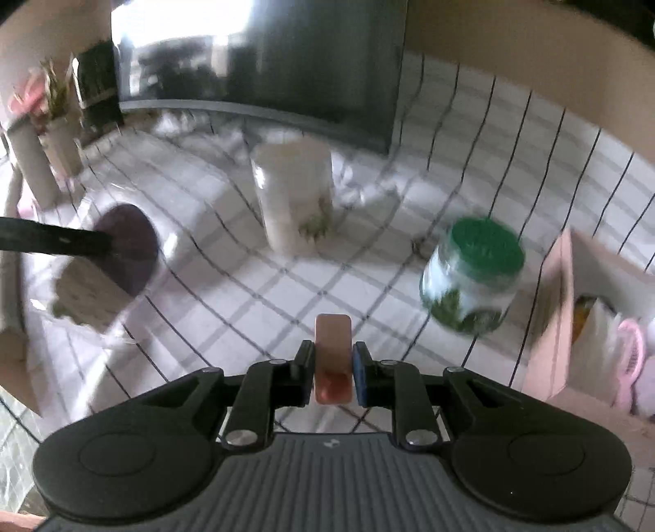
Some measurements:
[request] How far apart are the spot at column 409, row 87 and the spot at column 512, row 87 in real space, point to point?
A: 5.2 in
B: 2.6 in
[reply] A
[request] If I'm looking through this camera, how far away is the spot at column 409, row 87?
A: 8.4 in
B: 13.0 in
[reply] B
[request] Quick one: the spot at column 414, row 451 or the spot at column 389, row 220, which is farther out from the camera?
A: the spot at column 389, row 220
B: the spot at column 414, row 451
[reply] A
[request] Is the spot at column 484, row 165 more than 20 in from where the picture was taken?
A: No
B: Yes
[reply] A
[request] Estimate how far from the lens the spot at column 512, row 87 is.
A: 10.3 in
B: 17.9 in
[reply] A
